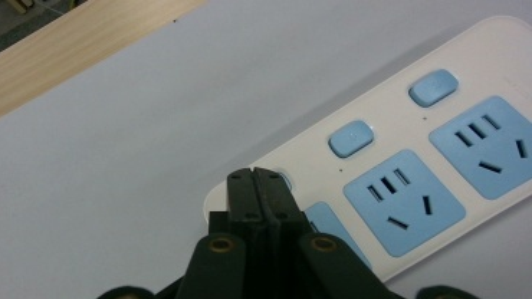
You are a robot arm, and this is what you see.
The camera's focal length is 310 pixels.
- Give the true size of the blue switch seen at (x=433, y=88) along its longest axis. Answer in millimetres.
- 19 millimetres end to end.
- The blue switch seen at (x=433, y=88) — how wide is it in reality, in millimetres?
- Somewhere near 12 millimetres.
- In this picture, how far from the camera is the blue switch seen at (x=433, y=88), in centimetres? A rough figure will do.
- Somewhere near 13 centimetres.
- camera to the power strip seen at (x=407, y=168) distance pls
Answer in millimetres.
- It's 128 millimetres away.
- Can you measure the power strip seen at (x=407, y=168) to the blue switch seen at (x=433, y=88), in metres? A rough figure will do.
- Best guess: 0.04 metres.
